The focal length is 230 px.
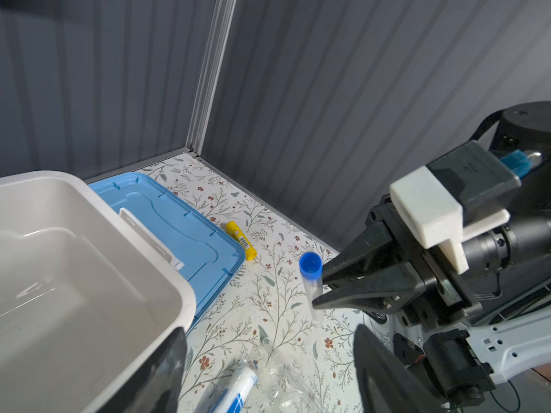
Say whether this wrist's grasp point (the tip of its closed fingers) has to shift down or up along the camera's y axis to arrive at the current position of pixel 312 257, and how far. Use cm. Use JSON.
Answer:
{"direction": "up", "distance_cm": 1.9}

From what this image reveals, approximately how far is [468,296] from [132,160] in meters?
0.696

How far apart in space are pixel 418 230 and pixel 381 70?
1.724 feet

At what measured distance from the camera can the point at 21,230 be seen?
25.2cm

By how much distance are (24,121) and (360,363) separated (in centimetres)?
54.4

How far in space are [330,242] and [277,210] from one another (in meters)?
0.197

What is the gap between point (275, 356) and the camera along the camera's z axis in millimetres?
389

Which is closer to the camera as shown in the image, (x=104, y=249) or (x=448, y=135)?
(x=104, y=249)

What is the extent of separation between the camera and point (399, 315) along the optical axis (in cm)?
20.5

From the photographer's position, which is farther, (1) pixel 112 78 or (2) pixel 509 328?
(1) pixel 112 78

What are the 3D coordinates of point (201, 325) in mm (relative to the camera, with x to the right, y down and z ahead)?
(-121, 182, 375)

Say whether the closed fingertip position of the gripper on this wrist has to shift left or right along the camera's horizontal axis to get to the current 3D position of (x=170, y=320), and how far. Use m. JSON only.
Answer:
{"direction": "left", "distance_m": 0.101}

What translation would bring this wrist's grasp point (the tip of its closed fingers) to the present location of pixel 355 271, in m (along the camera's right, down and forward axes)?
(0.076, 0.004, 0.119)

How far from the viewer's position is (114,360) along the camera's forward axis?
0.963 feet

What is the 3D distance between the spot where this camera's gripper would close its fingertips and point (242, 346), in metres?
0.332

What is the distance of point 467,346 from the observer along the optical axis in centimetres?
36.8

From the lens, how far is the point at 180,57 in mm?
566

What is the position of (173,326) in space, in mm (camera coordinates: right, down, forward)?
(-88, 96, 197)

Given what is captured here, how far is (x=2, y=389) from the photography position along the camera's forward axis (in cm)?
23.8

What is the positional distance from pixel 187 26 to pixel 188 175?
0.332 meters

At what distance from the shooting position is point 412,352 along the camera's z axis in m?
0.496

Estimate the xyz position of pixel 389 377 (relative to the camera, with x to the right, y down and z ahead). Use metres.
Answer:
(0.033, 0.047, 0.069)

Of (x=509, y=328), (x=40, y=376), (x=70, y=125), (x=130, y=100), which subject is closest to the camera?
(x=40, y=376)

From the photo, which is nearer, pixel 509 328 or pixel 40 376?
pixel 40 376

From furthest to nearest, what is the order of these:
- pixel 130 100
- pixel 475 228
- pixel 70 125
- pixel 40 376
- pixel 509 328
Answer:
pixel 130 100, pixel 70 125, pixel 509 328, pixel 40 376, pixel 475 228

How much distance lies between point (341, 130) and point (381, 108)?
10.0 cm

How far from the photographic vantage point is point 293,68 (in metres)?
0.593
